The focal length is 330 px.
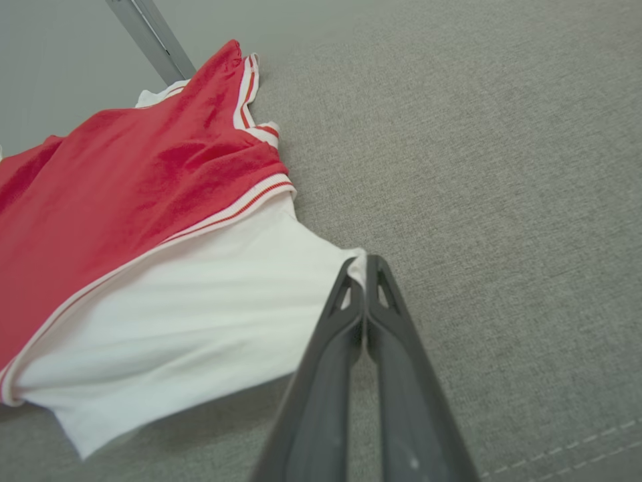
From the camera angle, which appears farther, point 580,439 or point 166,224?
point 166,224

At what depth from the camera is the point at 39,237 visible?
0.815 ft

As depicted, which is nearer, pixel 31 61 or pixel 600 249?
pixel 600 249

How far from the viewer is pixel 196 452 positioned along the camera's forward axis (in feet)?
0.44

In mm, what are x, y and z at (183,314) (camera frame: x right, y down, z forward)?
(-59, 32, 149)

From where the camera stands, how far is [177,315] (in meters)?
0.15

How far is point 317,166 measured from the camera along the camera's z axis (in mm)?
198

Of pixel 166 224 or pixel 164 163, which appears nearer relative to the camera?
pixel 166 224

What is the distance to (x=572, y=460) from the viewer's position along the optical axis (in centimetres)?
9.4

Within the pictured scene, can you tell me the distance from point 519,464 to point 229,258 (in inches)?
5.38

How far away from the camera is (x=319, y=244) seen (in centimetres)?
14.4

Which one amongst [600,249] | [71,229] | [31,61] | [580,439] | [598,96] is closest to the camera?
[580,439]

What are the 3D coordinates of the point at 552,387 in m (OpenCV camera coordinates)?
(0.077, 0.049, 0.102)

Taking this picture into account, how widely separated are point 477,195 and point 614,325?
2.87 inches

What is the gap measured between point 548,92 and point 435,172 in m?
0.08

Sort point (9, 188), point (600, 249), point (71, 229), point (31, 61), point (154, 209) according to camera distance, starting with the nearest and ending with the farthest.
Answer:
1. point (600, 249)
2. point (154, 209)
3. point (71, 229)
4. point (9, 188)
5. point (31, 61)

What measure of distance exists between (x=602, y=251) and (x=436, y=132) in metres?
0.10

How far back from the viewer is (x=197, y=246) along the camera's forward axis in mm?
169

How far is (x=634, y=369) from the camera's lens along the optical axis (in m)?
0.10

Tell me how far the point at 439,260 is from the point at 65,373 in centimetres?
16.5

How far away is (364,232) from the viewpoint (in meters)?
0.16

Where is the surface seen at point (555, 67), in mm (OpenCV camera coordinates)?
(138, -102, 179)

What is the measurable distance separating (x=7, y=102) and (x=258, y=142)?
831 mm
